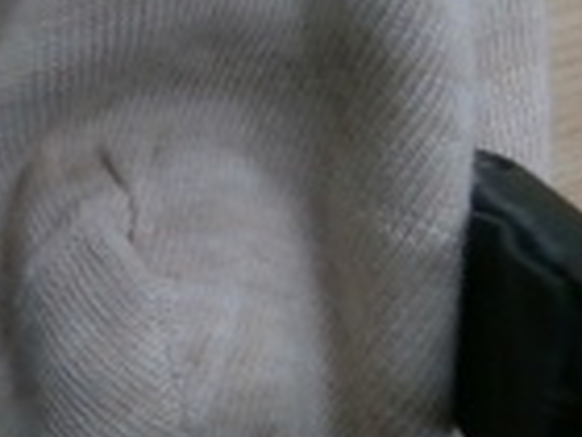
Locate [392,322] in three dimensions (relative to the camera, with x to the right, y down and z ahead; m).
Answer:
(0.009, 0.010, 0.090)

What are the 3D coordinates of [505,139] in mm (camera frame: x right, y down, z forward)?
(24, -9, 114)

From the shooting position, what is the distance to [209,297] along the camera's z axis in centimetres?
8.8

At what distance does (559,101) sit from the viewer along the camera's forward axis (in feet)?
0.412

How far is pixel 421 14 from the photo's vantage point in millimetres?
84

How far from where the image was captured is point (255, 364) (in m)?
0.089

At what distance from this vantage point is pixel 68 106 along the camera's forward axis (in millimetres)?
84

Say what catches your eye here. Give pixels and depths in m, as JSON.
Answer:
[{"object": "beige sock", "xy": [189, 114], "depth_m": 0.088}]

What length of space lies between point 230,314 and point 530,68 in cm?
5.4

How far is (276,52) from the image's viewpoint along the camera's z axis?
87 millimetres

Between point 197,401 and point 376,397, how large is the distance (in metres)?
0.018

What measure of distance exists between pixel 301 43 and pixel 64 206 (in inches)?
1.07

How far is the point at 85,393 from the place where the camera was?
0.274ft

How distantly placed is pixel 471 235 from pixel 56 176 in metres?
0.040

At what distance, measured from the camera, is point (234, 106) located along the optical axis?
8.9cm
